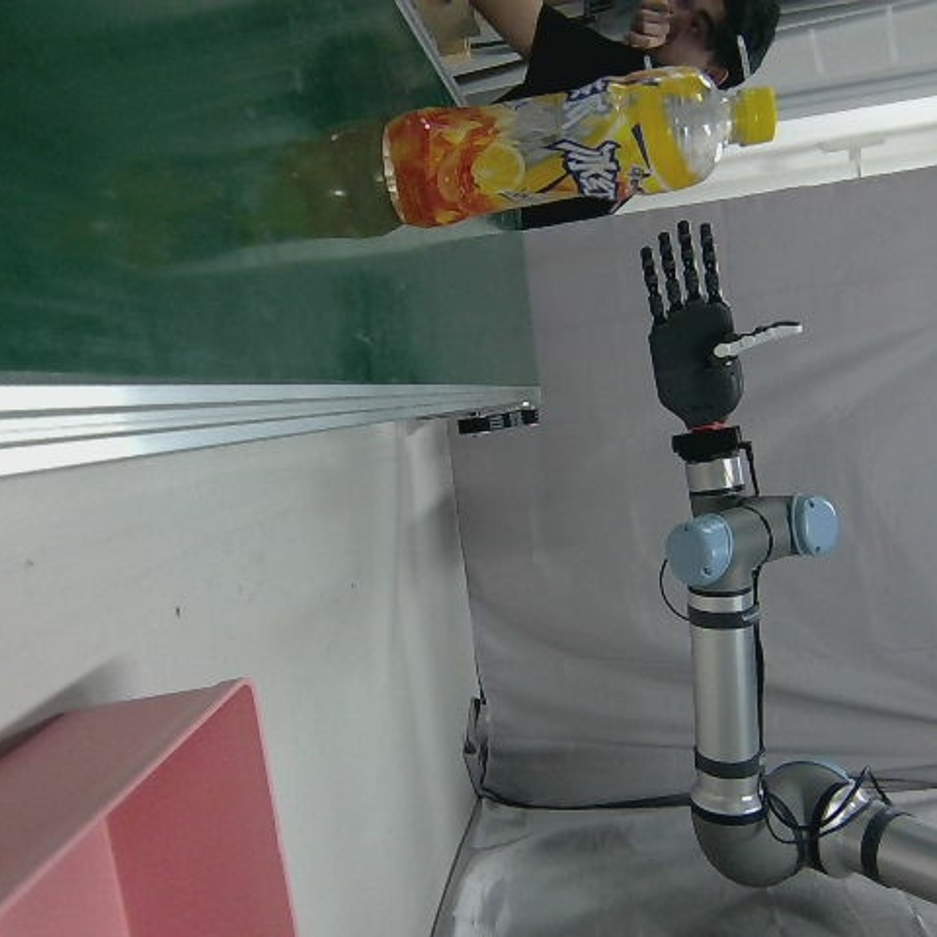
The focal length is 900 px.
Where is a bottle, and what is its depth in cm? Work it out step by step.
Pixel: (645, 131)
Edges: (572, 93), (590, 197)
Span in the image = √((590 - 572)² + (197 - 93)²) = 106 px
Real span ≈ 5.7 cm
Distance from the camera = focal length · real span / span in the image = 900 · 5.7 / 106 = 48.4 cm
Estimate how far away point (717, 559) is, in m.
1.005
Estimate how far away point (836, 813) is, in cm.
109.0
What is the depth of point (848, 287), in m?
1.431
